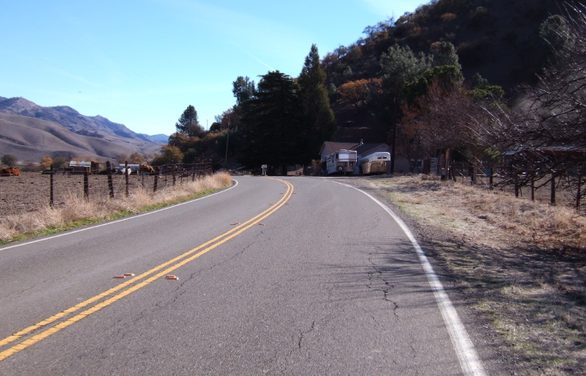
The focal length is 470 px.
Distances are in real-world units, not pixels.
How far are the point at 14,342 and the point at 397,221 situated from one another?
35.8 feet

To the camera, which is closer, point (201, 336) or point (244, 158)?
point (201, 336)

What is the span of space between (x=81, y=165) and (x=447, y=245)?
62537 millimetres

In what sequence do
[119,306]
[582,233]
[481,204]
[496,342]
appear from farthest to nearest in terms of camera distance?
[481,204], [582,233], [119,306], [496,342]

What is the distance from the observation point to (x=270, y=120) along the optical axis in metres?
72.9

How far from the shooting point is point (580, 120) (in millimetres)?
9286

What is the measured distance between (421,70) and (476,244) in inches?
2570

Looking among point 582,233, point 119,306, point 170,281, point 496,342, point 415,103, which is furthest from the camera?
point 415,103

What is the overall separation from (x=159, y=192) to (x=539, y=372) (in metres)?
19.1

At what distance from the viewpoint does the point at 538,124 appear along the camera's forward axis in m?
10.00

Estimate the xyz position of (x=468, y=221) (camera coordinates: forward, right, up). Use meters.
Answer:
(14.17, 5.33, -1.00)

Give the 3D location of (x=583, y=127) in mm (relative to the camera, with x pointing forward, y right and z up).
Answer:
(8826, 5447, 1132)

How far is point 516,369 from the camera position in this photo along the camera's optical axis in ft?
13.2

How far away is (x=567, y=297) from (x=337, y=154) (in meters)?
51.1

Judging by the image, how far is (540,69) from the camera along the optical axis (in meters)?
69.8

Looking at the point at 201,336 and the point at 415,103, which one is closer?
the point at 201,336

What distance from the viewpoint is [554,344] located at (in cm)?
457

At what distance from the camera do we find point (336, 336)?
474 cm

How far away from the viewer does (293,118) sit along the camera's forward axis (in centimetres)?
7477

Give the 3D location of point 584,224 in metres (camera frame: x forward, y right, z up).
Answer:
(11.88, 7.38, -0.92)

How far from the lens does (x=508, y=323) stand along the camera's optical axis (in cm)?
515

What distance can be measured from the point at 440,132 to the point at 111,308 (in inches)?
1210

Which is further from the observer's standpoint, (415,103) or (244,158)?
(244,158)
